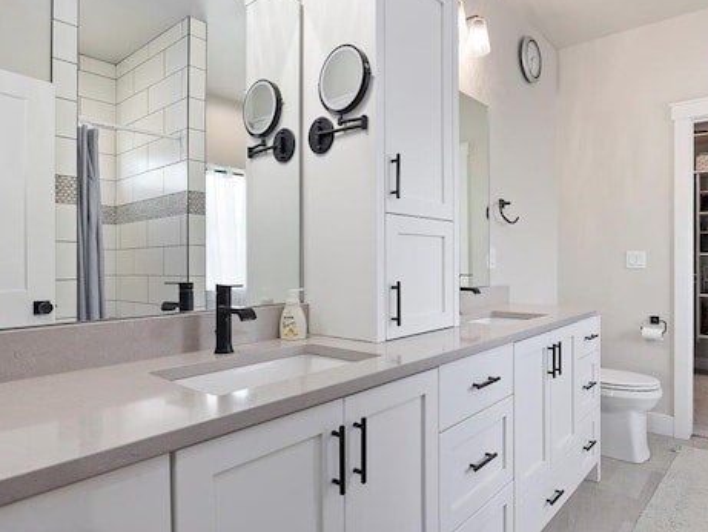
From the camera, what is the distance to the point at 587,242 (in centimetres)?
331

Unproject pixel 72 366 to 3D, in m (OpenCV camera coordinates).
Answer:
(-0.64, 0.23, 1.18)

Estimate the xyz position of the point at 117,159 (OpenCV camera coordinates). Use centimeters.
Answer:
(-59, -27, 130)

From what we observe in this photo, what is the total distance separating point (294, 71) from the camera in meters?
1.74

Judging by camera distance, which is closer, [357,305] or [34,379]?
[34,379]

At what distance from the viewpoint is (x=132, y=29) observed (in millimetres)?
1348

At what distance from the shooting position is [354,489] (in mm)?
1047

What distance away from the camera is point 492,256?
260 centimetres

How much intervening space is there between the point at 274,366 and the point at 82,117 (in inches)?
31.3

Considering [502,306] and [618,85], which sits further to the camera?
[618,85]

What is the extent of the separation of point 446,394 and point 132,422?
2.64 feet

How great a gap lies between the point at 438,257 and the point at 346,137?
0.55 m

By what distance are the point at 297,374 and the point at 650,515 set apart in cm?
174

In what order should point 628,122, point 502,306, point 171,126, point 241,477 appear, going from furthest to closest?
point 628,122 → point 502,306 → point 171,126 → point 241,477

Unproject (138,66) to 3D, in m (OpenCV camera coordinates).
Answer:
(-0.56, -0.52, 1.34)

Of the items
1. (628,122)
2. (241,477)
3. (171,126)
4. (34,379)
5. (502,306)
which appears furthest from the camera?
(628,122)

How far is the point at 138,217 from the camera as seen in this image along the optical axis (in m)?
1.34

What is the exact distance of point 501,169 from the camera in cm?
271

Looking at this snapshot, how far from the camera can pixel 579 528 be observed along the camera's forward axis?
193 cm

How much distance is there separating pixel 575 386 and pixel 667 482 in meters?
0.85

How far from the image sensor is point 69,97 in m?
1.23

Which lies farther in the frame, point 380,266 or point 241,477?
point 380,266

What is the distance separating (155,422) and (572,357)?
178cm
